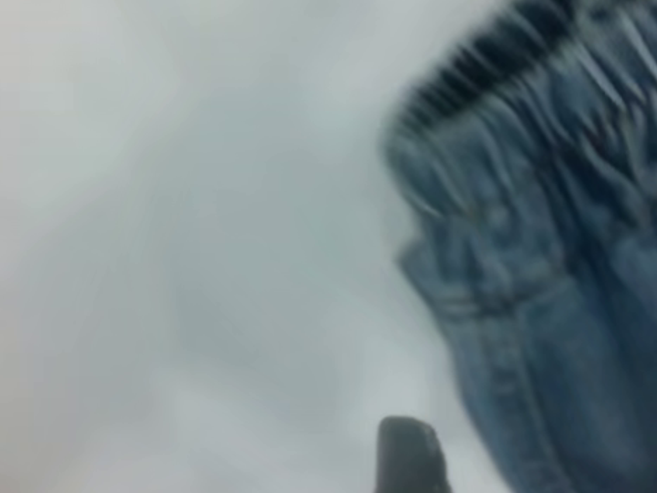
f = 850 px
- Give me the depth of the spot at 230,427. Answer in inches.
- Its depth is about 11.7 in.
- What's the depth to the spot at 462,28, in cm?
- Roughly 26.5 cm.
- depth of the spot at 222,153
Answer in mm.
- 290 mm or so.
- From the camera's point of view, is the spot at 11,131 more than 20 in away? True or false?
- False.
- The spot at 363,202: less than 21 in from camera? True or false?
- True.
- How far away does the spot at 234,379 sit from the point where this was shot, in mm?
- 295 mm or so.
